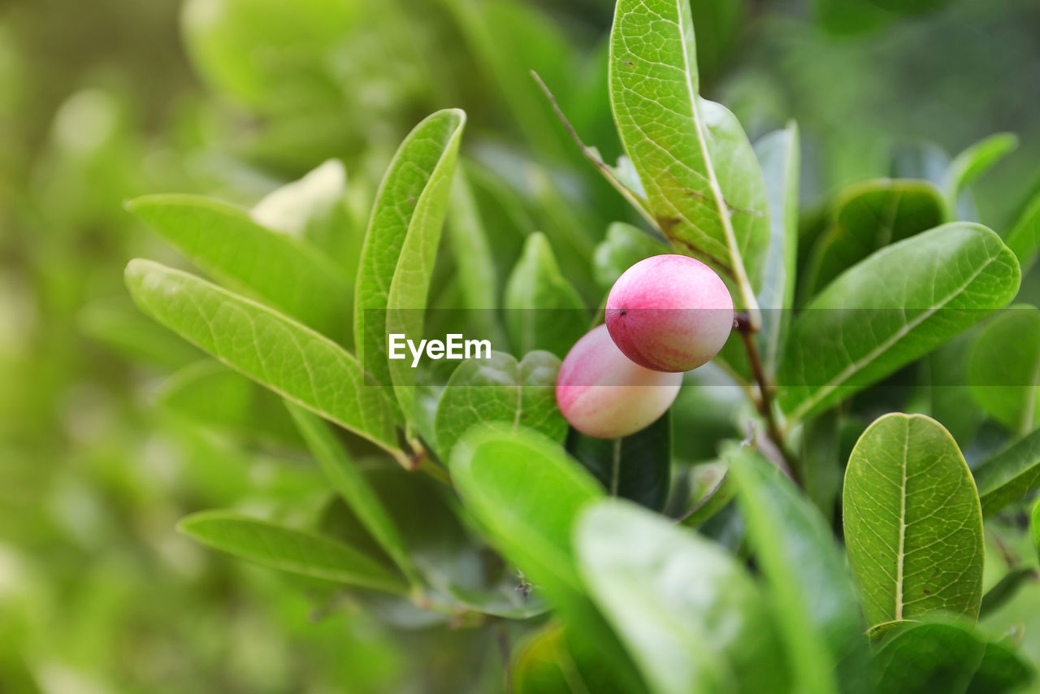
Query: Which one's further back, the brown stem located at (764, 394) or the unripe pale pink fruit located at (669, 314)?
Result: The brown stem
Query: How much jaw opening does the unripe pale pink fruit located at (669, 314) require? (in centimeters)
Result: 1.7 centimeters
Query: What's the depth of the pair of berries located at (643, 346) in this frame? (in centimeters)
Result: 15.6 centimeters
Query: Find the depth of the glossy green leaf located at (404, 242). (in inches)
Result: 6.7 inches
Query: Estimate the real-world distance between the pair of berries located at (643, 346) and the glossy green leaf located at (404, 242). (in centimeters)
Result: 4.1 centimeters
